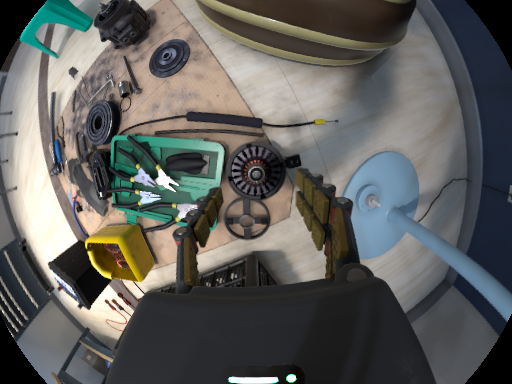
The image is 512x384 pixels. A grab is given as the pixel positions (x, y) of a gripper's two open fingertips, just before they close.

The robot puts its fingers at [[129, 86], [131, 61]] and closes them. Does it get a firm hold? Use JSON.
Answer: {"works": false, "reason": "finger_hits_object"}

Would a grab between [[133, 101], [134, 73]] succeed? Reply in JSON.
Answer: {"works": false, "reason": "slips"}

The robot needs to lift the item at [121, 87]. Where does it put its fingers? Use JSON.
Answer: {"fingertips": [[127, 103], [128, 76]]}

